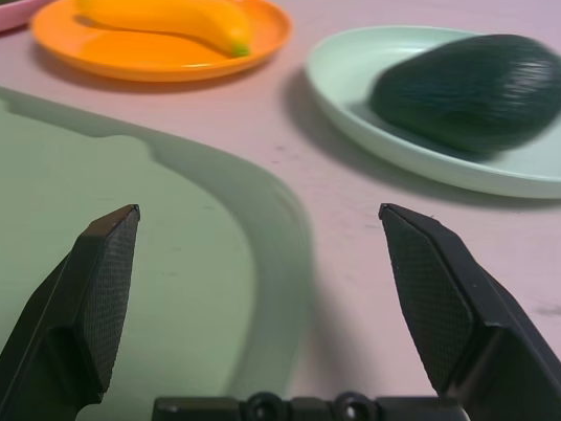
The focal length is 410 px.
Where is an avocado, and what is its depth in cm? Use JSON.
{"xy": [480, 94], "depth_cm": 18.0}
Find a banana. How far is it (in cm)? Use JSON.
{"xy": [211, 19], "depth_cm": 30.6}
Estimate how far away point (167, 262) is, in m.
0.15
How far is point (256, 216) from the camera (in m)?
0.17
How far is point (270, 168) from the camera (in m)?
0.20
